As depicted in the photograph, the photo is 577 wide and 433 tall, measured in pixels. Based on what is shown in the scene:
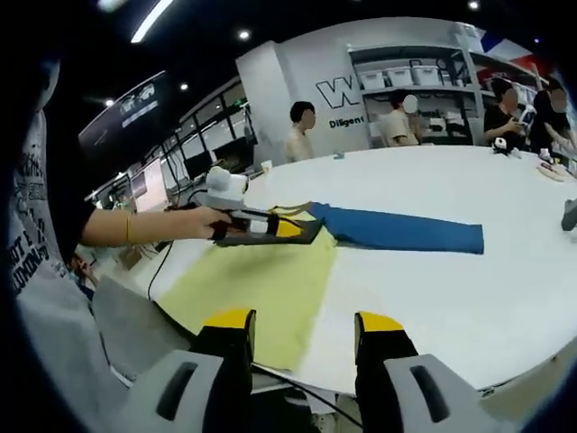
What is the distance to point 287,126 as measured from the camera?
253.4 cm

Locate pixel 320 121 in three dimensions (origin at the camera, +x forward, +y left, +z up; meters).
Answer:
(2.581, -0.331, 1.593)

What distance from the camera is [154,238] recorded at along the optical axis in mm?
271

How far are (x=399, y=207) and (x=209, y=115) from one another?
4.697 metres

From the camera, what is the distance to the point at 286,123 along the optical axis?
2511 mm

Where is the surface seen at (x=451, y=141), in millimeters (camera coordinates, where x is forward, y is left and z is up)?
(1452, -1695, 943)

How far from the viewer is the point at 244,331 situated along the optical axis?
7.6 cm

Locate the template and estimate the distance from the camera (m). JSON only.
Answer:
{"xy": [261, 283], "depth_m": 0.330}

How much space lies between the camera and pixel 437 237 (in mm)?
285

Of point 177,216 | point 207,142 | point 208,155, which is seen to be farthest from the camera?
point 207,142

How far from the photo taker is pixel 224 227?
1.120 ft

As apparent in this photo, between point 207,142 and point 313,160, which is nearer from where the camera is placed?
point 313,160

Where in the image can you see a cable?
[297, 385]

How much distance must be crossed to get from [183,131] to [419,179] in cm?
552.0

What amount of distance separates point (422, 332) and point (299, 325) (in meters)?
0.161

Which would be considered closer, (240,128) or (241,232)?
(241,232)

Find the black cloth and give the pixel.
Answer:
(261, 238)

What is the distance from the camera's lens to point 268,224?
330 millimetres

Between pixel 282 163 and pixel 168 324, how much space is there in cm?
283.4

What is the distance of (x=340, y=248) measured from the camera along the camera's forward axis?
355 millimetres
